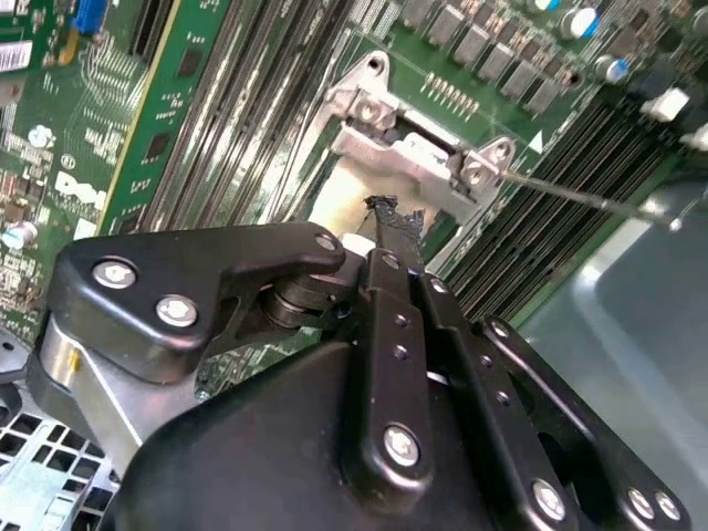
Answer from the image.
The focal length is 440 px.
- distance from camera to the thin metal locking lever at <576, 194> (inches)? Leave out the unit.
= 6.7
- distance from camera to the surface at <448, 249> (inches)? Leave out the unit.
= 7.2
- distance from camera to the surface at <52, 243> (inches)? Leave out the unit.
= 7.2
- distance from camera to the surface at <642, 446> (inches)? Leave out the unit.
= 5.3
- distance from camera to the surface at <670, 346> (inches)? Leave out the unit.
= 5.6
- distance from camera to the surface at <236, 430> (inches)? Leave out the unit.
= 2.3
